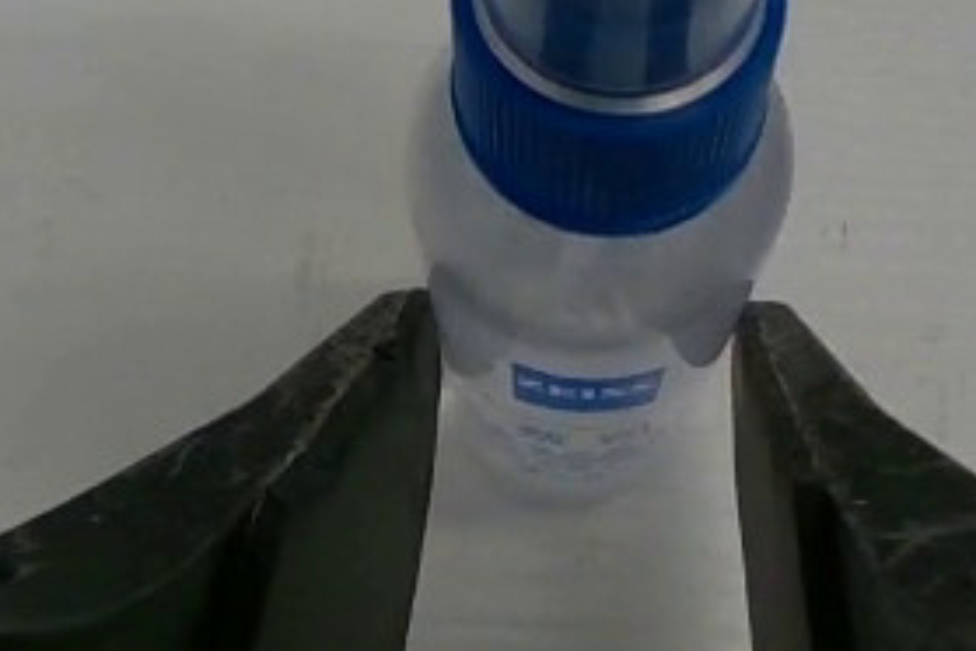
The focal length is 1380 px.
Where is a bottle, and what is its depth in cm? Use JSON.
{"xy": [599, 173], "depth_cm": 9.6}
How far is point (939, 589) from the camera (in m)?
0.07
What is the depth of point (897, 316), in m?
0.19
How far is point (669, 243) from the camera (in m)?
0.10
